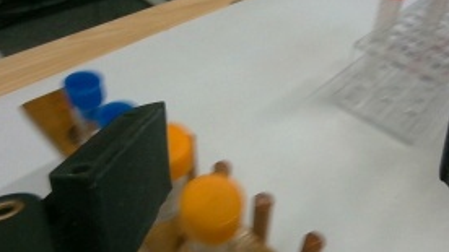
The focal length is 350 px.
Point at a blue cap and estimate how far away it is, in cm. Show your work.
Location: (85, 93)
Endpoints: (71, 98), (101, 83)
Span in the image = √((101 − 71)² + (98 − 83)²) = 34 px
Actual span ≈ 1.4 cm
Distance from the camera = focal length × actual span / span in the image = 350 × 1.4 / 34 = 14.4 cm
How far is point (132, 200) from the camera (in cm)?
7.4
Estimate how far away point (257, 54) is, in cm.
40.5
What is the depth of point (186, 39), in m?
0.42
